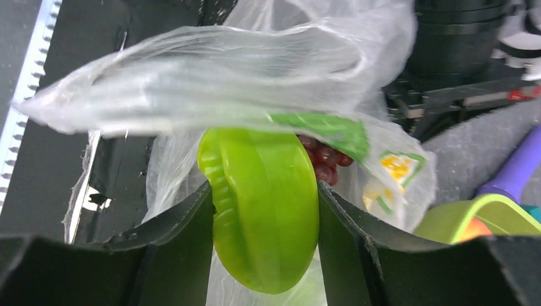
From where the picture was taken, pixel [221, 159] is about 0.127 meters away.
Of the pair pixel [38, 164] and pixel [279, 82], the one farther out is pixel [38, 164].
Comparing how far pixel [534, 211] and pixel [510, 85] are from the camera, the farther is pixel [534, 211].
